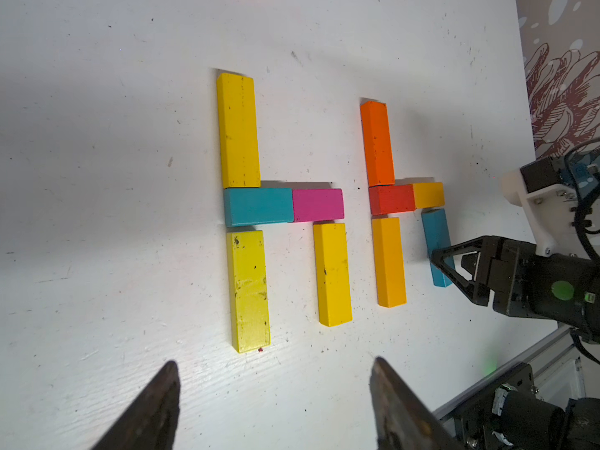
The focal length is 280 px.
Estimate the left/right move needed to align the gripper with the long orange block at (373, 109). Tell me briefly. Probably 112 millimeters right.
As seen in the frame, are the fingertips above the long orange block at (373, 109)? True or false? False.
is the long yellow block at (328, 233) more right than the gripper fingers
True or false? true
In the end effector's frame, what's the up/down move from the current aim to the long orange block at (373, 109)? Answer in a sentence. Offset is 42 millimeters up.
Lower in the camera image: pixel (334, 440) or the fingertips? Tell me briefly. In the camera image, pixel (334, 440) appears lower than the fingertips.
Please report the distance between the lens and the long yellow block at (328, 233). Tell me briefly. Maybe 266 millimeters.
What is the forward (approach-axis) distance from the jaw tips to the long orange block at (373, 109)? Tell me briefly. The long orange block at (373, 109): 266 millimeters.
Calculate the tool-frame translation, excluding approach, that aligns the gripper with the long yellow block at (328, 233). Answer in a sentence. It's 53 millimeters right and 49 millimeters down in the gripper's frame.
